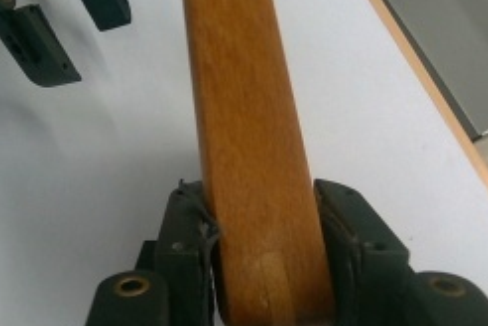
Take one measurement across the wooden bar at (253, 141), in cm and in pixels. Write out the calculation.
Real size: about 2.2 cm
Endpoints: (201, 149), (299, 134)
Size in pixels = sqrt((299 - 201)^2 + (149 - 134)^2) = 99 px
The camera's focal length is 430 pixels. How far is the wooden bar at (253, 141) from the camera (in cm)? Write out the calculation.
Depth = focal length * real size / size in pixels = 430 * 2.2 / 99 = 9.6 cm
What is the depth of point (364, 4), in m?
0.436
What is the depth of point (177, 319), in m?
0.075
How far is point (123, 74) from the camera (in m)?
0.270
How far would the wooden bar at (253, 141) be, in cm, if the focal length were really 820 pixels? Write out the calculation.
Depth = focal length * real size / size in pixels = 820 * 2.2 / 99 = 18.2 cm
